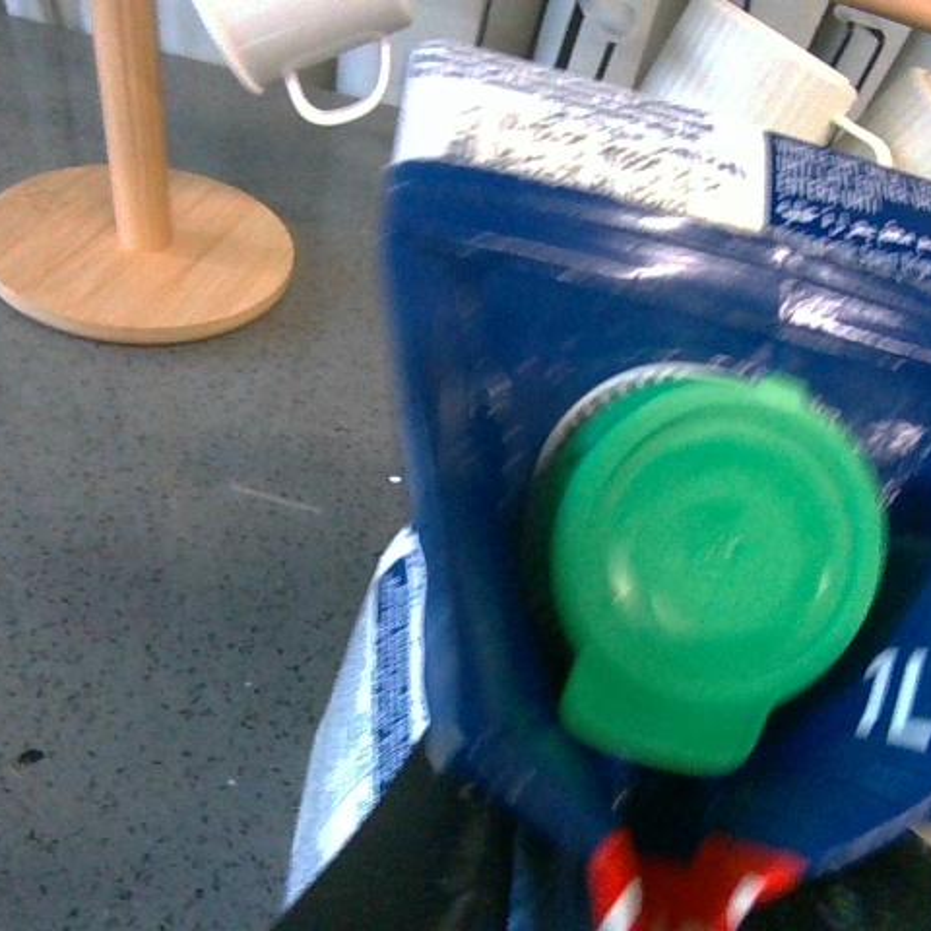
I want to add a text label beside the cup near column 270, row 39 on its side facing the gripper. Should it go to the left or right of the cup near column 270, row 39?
Right.
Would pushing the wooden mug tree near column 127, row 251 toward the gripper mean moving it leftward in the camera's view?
No.
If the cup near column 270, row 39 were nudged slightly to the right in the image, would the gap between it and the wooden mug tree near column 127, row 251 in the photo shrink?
No.
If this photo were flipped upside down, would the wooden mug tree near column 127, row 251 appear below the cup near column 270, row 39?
No.
